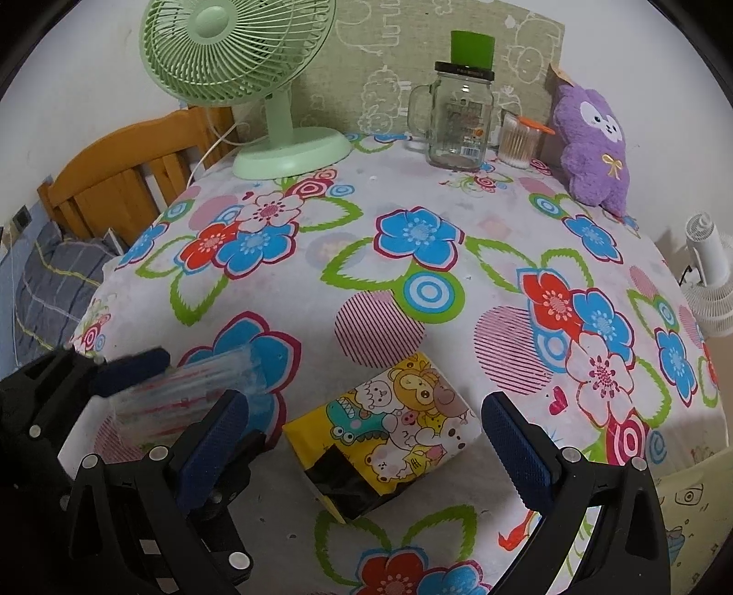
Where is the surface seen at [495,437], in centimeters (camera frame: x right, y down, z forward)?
(5.2, 4.9, 9.6)

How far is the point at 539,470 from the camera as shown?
6.1 cm

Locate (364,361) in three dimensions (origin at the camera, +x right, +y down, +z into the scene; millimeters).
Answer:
(0, 26, 155)

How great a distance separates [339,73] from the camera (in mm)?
323

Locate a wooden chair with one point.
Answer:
[114,183]

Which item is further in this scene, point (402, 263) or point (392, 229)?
point (392, 229)

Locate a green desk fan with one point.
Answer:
(238, 50)

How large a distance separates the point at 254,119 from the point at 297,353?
1.539 ft

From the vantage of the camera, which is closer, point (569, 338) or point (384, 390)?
point (384, 390)

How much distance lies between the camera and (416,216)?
24.0 cm

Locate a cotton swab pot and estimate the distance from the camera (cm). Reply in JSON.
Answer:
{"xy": [517, 142], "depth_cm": 30.6}

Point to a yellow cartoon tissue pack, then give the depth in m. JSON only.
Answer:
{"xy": [389, 430], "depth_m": 0.109}

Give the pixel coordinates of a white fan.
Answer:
[710,283]

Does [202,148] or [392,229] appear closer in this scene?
[392,229]

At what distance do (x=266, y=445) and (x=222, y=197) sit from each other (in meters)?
0.283

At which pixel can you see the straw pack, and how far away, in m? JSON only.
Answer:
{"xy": [183, 393], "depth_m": 0.122}

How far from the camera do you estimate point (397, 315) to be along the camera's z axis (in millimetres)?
173

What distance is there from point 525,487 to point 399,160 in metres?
0.359

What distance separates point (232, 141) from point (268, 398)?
48.7 centimetres

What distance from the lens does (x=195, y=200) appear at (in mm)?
286

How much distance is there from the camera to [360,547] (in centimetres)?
9.5

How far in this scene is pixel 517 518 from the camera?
0.096m

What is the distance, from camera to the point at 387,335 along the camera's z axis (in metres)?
0.165
